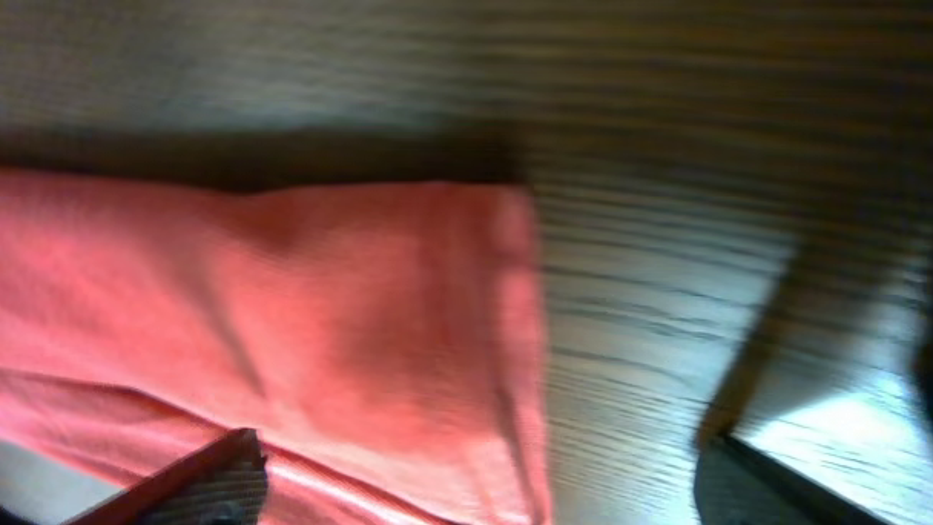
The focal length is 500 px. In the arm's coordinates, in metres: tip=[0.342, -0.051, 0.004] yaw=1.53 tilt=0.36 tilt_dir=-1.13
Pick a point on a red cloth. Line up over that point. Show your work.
Red cloth: pixel (306, 313)
Where the gripper would land: (483, 446)
Error right in the image ≈ -0.034 m
Error up in the image ≈ 0.026 m
Image right, in the arm's axes = (cos(yaw), sin(yaw)) = (cos(1.53), sin(1.53)) = (0.041, 0.999)
Image up, in the arm's axes = (-sin(yaw), cos(yaw)) = (-0.999, 0.041)
Move = error right · image right + error up · image up = -0.034 · (0.041, 0.999) + 0.026 · (-0.999, 0.041) = (-0.027, -0.033) m
New position = tip + move = (0.342, -0.051) + (-0.027, -0.033) = (0.315, -0.084) m
Length of the move = √((-0.027)² + (-0.033)²) = 0.043 m
Lined up already (within 0.02 m)? 0.043 ≥ 0.02, so no
